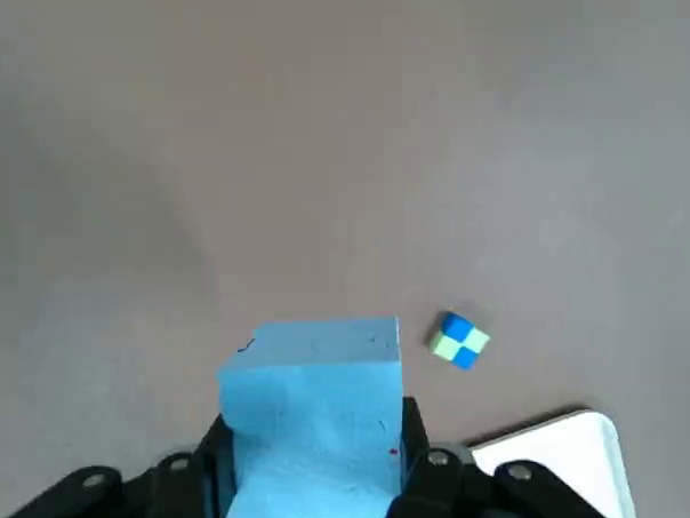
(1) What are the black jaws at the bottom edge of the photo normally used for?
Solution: Grasping and holding objects
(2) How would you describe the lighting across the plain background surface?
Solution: The lighting is soft and somewhat uneven, with a dim shadowed area toward the left.
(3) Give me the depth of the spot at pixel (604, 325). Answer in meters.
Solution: 0.443 meters.
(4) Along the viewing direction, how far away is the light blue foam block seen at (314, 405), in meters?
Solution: 0.125 meters.
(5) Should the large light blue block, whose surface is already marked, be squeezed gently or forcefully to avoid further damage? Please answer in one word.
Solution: Gently
